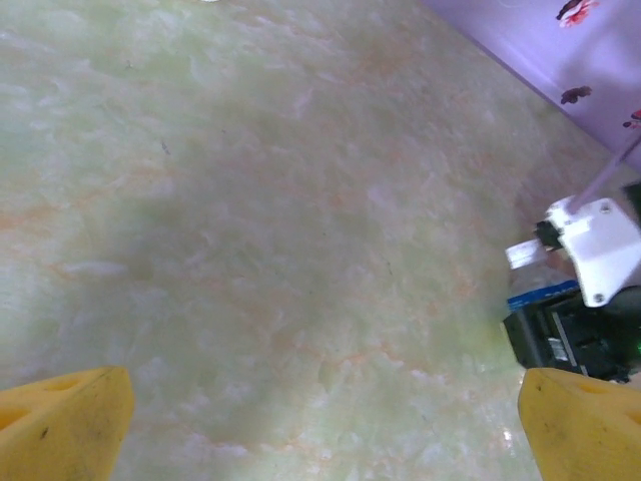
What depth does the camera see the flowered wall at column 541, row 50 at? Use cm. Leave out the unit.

55.0

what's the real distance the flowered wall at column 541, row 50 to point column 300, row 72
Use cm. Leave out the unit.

41.1

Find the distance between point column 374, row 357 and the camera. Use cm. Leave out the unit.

28.5

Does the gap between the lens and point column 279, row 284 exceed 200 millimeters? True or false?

true

